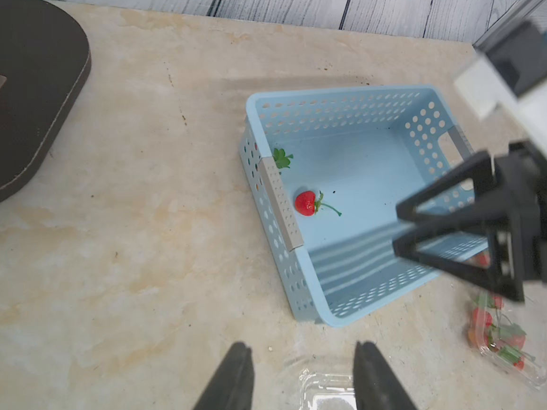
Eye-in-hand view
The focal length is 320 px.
Q: How far are the gripper fingertips from the light blue basket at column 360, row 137 in centimeters? Reply in plain English.
A: From the fingertips, the distance to the light blue basket comes to 37.7 centimeters.
